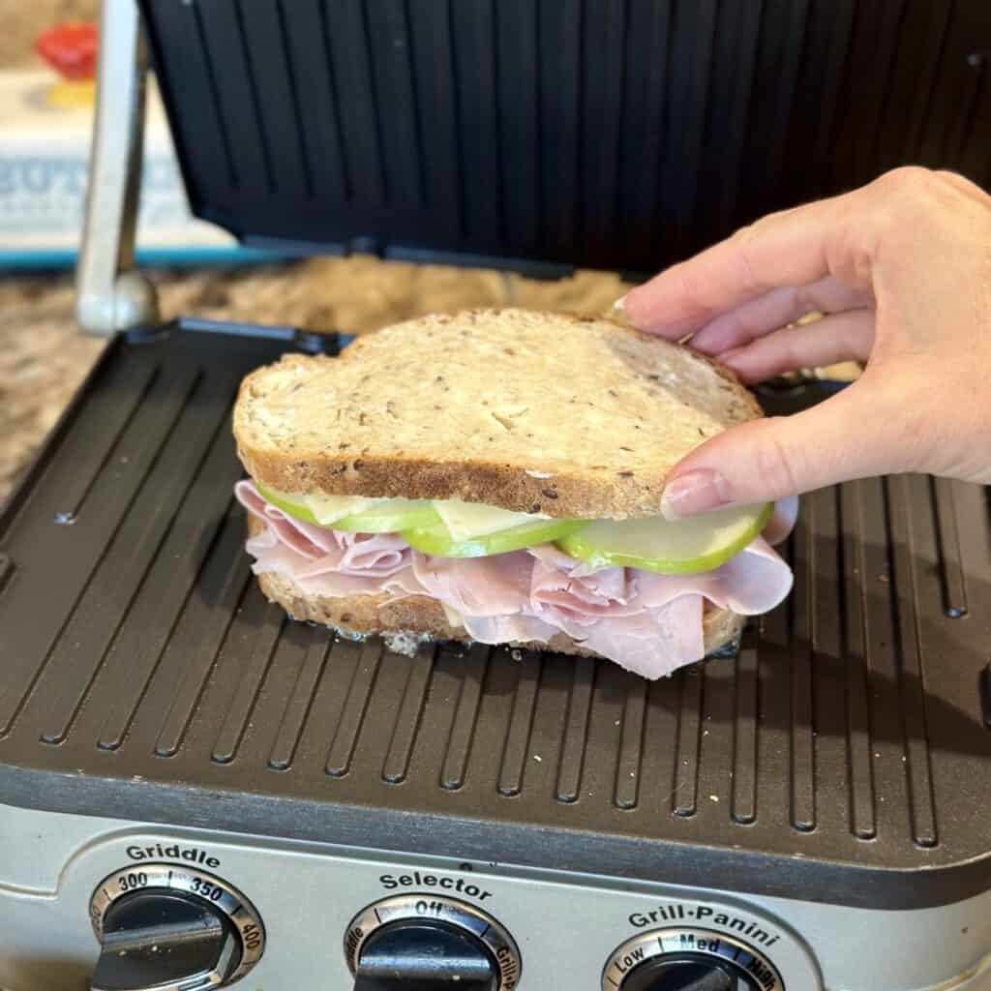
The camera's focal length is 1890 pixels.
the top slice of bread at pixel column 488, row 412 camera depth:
49.8 centimetres
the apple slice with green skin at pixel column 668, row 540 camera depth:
47.2 centimetres
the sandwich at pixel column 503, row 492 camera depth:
47.3 centimetres
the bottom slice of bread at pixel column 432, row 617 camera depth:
48.4 centimetres
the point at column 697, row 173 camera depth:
55.9 centimetres
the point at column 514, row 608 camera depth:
47.5 centimetres
